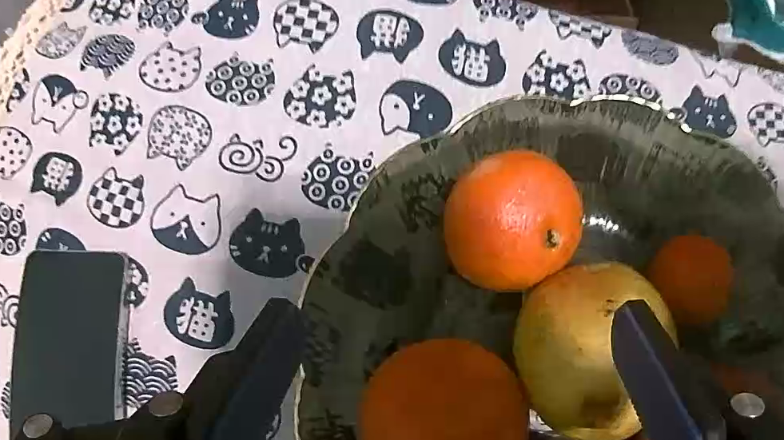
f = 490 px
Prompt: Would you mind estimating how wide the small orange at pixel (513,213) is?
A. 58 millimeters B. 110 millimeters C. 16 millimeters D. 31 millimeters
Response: A.

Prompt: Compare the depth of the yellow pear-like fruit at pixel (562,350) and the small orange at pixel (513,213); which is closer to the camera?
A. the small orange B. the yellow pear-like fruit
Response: B.

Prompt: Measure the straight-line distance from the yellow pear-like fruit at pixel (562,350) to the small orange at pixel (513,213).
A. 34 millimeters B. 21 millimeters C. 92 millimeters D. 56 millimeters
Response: D.

